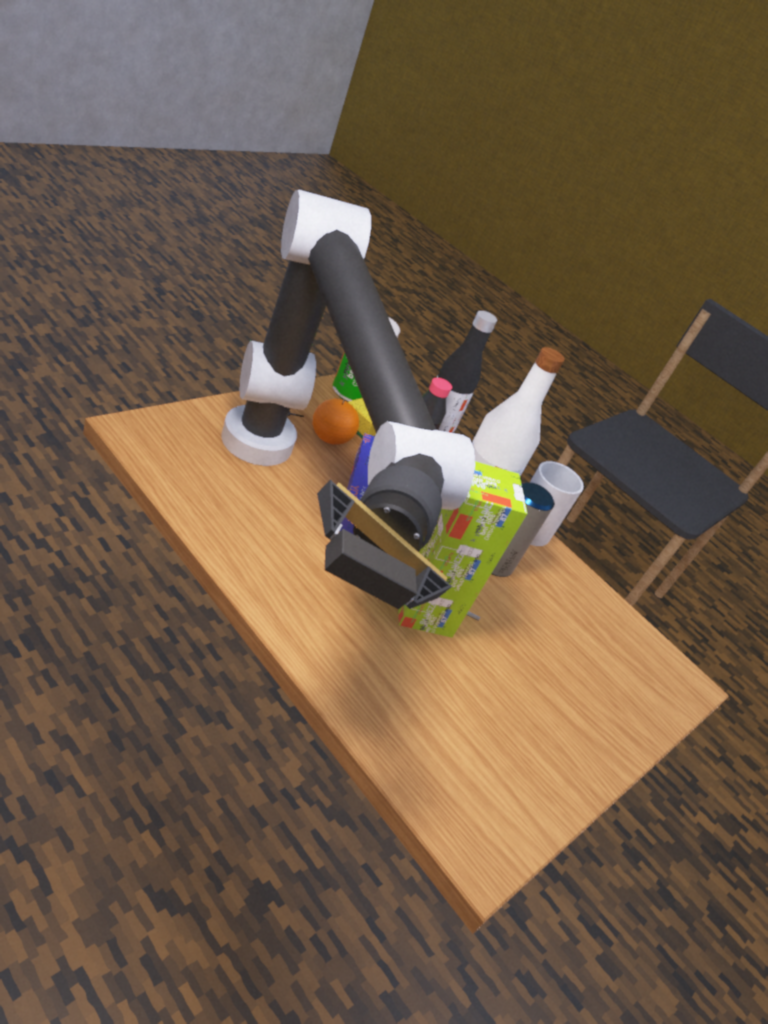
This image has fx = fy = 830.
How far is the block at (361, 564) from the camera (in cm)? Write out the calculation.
Real size: about 8.2 cm
Opposite edges: (326, 545), (415, 594)
Size in pixels = sqrt((415 - 326)^2 + (594 - 545)^2) = 102 px
Distance = focal length * real size / size in pixels = 830 * 8.2 / 102 = 66.7 cm
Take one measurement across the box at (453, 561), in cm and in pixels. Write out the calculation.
Real size: about 22.5 cm
Opposite edges: (413, 628), (508, 471)
Size in pixels = sqrt((508 - 413)^2 + (628 - 471)^2) = 184 px
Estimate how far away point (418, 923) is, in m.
1.602
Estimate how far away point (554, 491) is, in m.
1.148
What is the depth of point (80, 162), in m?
3.600
